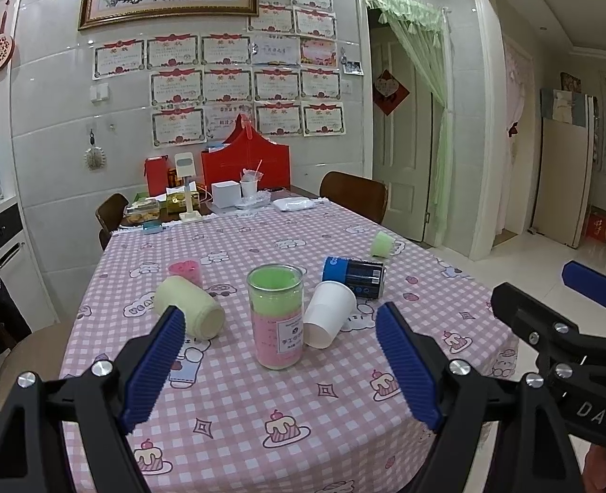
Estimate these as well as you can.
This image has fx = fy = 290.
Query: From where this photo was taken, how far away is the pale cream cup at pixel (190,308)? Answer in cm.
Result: 39.3
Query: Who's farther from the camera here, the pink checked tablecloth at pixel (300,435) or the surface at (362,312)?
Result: surface at (362,312)
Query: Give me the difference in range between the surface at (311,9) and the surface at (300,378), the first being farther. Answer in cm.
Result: 93.1
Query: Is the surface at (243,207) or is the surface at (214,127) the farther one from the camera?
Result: surface at (214,127)
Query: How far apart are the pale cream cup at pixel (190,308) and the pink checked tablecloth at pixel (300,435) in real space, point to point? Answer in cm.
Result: 23.3
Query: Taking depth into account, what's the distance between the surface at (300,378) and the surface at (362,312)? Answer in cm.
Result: 18.0
